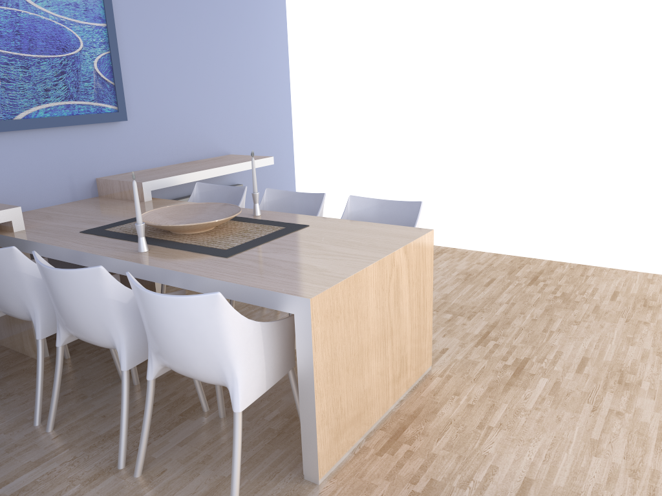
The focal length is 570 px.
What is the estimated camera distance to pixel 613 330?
127 inches

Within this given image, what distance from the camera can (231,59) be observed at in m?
4.69

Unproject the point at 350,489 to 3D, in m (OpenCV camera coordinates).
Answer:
(0.07, 0.86, 2.04)

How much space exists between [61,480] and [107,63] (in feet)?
8.53

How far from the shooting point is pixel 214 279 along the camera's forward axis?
82.3 inches

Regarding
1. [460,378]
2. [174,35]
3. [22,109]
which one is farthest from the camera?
[174,35]

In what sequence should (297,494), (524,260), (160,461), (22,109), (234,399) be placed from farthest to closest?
(524,260) > (22,109) > (160,461) > (297,494) > (234,399)

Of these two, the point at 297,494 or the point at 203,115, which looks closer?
the point at 297,494

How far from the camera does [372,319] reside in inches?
88.8

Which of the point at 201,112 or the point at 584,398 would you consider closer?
the point at 584,398

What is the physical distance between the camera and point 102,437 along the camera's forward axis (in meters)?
2.40

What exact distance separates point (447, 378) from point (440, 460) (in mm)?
640

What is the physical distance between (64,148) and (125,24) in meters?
0.95

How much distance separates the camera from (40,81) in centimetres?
332

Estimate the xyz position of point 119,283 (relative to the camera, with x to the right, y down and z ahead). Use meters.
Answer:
(-0.78, 0.13, 2.11)

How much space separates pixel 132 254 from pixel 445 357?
5.33ft

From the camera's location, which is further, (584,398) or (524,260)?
(524,260)

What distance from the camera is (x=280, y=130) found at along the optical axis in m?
5.33

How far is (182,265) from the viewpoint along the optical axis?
7.45 feet

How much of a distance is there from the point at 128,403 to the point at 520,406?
164 centimetres

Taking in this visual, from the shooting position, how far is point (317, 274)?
2.10 metres

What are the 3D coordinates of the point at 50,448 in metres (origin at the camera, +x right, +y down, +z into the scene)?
(-1.14, 0.82, 2.34)

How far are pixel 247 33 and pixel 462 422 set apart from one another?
371 cm
